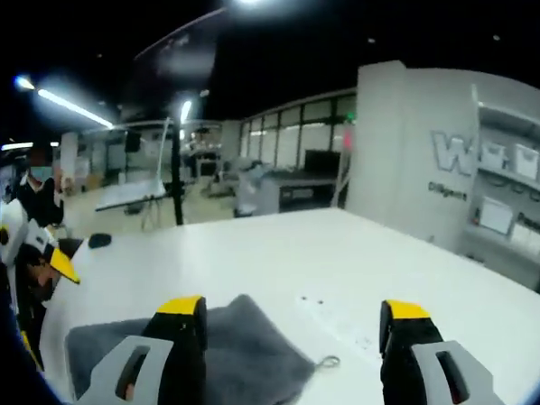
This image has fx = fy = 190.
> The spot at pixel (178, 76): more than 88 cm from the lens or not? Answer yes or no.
no
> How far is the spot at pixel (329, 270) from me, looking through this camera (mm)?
The depth is 421 mm.
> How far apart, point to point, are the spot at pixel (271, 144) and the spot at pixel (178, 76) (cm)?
It comes to 503.0 cm.
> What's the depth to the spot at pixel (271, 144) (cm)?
Roughly 534.2 cm from the viewpoint.
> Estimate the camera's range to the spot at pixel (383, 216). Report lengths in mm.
Somewhere near 2196 mm.
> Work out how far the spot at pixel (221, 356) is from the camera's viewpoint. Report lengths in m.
It's about 0.181 m away.
